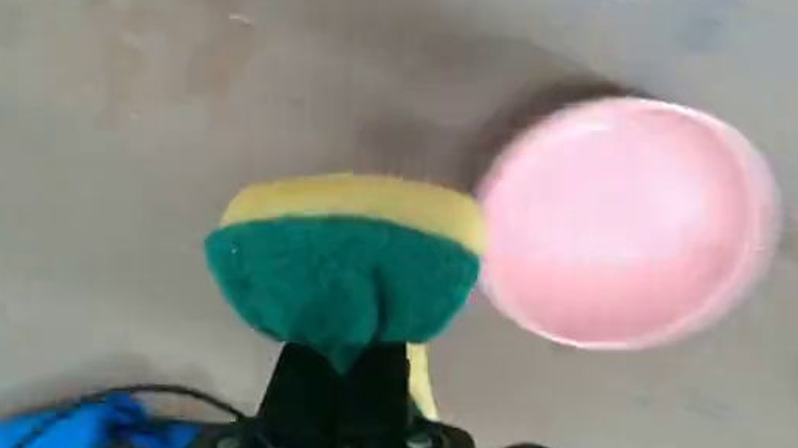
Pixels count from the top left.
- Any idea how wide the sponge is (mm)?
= 62
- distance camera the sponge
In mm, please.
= 136
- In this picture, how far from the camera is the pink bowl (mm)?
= 326
